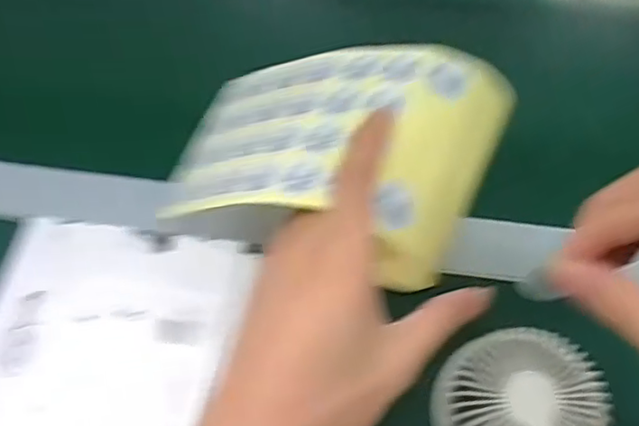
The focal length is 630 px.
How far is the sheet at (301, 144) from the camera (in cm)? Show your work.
Edge pixels: (205, 111), (480, 185)
Actual span: about 15.2 cm
Apparent span = sqrt((480 - 205)^2 + (185 - 111)^2) = 285 px
Distance from the camera = focal length * actual span / apparent span = 630 * 15.2 / 285 = 33.6 cm
